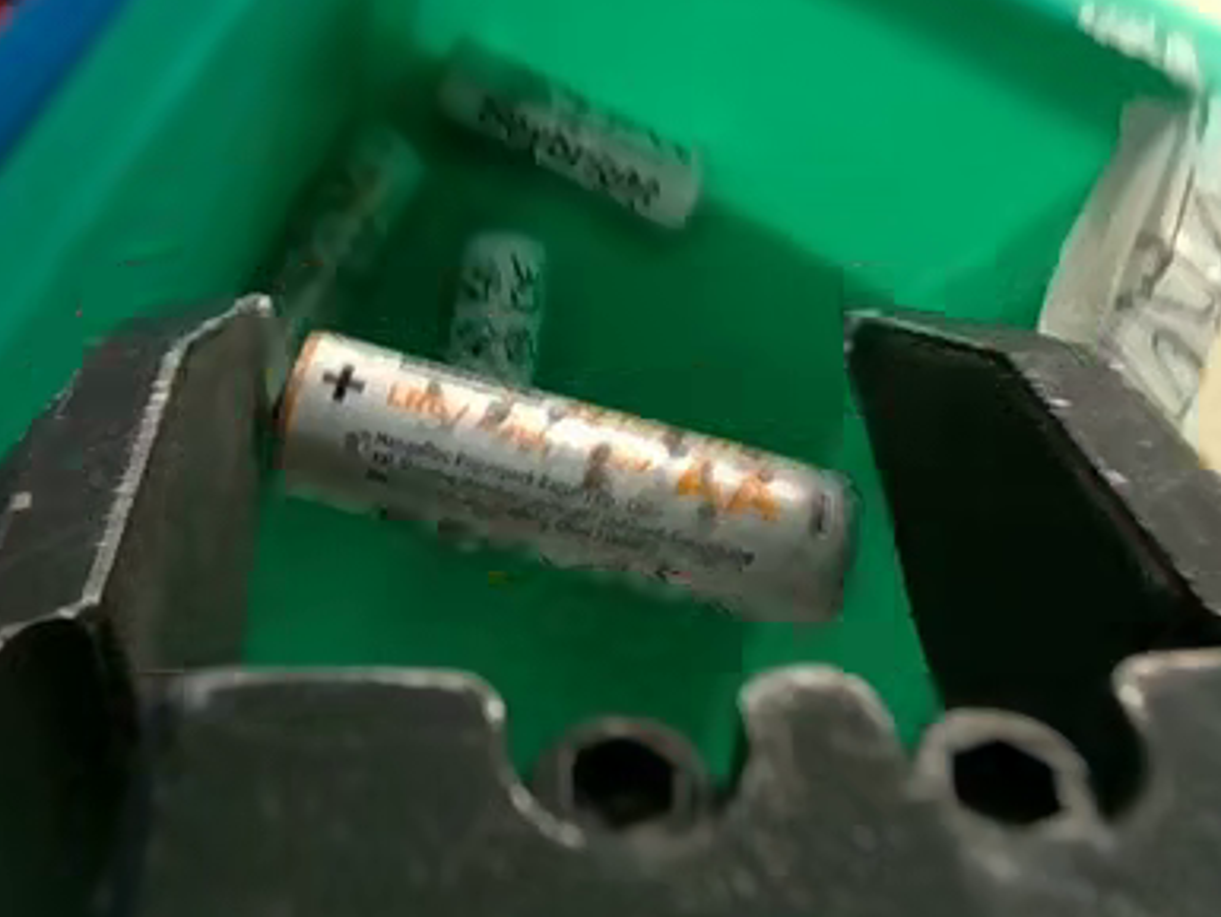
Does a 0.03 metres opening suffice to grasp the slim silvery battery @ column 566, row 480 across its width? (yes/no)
yes
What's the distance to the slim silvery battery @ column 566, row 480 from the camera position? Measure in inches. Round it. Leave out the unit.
4
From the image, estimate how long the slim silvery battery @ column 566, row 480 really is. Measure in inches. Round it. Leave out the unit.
2
